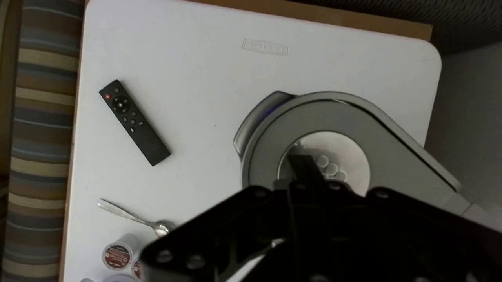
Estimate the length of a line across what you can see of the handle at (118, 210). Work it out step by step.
Physical size ~ 9.7 cm
Edges: (98, 201), (148, 225)
Size in the image = sqrt((148 - 98)**2 + (225 - 201)**2) = 55 px
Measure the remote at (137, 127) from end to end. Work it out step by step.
Physical size ~ 15.1 cm
Edges: (107, 85), (161, 160)
Size in the image = sqrt((161 - 107)**2 + (160 - 85)**2) = 92 px
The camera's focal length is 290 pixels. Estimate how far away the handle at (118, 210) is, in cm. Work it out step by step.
Depth = focal length * physical size / size in the image = 290 * 9.7 / 55 = 51.1 cm
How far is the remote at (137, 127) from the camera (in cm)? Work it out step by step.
Depth = focal length * physical size / size in the image = 290 * 15.1 / 92 = 47.6 cm
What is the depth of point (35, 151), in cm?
53.2
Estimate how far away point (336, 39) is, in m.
0.488
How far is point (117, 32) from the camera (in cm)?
47.5
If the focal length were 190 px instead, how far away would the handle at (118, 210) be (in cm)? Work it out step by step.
Depth = focal length * physical size / size in the image = 190 * 9.7 / 55 = 33.5 cm
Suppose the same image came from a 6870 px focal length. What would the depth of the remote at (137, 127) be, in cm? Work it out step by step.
Depth = focal length * physical size / size in the image = 6870 * 15.1 / 92 = 1127.6 cm
